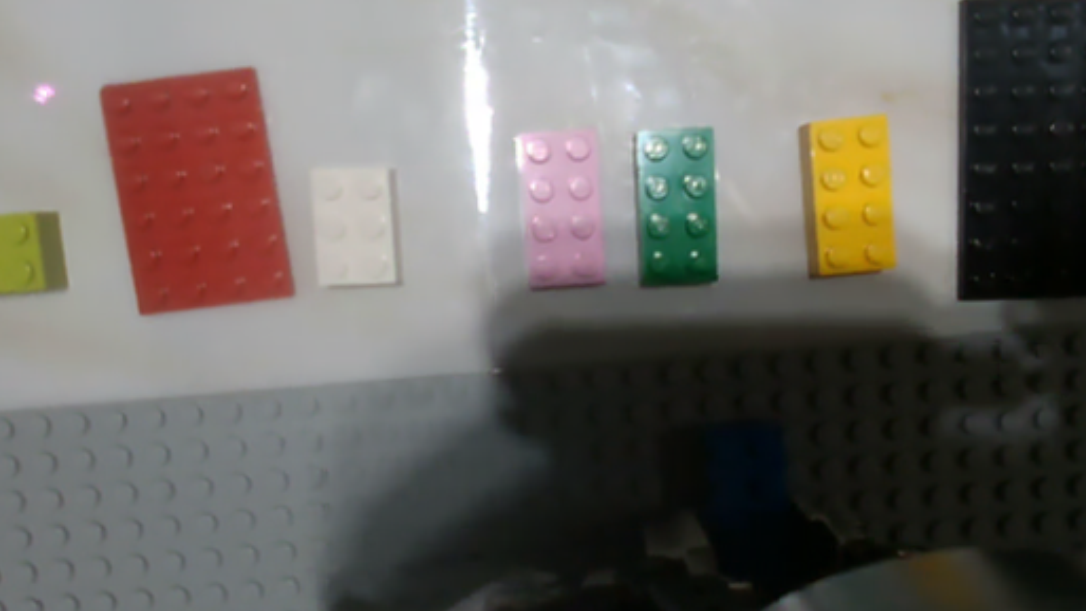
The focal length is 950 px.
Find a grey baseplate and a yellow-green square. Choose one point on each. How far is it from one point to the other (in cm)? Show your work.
Grey baseplate: pixel (138, 550), depth ≈ 20.6 cm
Yellow-green square: pixel (9, 254), depth ≈ 19.1 cm
Gap in the image plane ≈ 6.5 cm
Depth gap = 20.6 - 19.1 = 1.5 cm
Straight-line distance = √(gap in the image plane² + depth gap²) = √(6.5² + 1.5²) = 6.7 cm
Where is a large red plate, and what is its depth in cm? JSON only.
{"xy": [197, 189], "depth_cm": 19.7}
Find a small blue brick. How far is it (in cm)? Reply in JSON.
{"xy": [746, 474], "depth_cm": 20.6}
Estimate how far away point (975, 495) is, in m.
0.209
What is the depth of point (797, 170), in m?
0.203
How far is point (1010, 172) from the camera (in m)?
0.203
